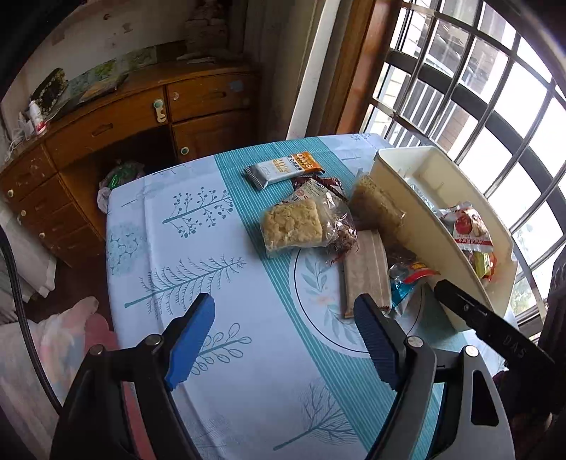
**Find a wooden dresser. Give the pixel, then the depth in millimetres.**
(117, 120), 487 millimeters

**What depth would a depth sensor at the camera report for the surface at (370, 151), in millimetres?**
455 millimeters

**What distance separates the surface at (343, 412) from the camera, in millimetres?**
177 millimeters

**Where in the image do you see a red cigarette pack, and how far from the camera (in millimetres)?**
not in the image

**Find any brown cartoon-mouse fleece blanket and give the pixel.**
no brown cartoon-mouse fleece blanket in view

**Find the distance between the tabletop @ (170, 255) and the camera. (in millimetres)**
252 millimeters

